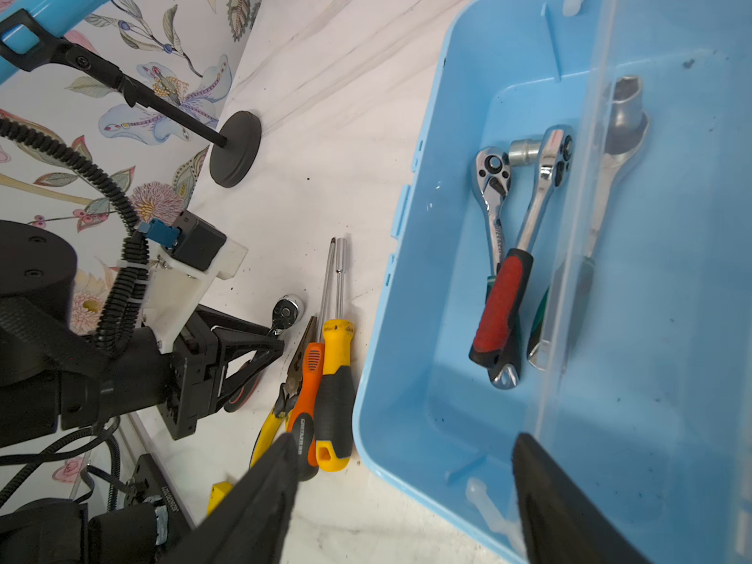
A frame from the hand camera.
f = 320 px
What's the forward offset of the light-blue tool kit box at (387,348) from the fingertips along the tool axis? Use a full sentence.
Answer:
Along where the gripper points, the separation between its tips and the light-blue tool kit box is 89 mm.
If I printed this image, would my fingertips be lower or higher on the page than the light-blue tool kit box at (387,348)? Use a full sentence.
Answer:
In the image, the fingertips appear lower than the light-blue tool kit box at (387,348).
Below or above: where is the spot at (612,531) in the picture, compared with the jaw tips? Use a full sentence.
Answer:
In the picture, the spot at (612,531) is below the jaw tips.
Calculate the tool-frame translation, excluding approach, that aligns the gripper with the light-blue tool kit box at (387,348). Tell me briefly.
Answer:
It's 7 mm to the left and 36 mm down.
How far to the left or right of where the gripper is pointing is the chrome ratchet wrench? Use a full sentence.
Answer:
The horizontal offset in the image from the tool tip to the chrome ratchet wrench is 110 mm to the left.
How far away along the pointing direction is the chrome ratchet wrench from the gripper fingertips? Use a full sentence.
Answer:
The axial distance from the jaws to the chrome ratchet wrench is 206 mm.
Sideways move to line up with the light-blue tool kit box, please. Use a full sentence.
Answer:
The left/right displacement of the light-blue tool kit box relative to the tool tip is 7 mm to the left.
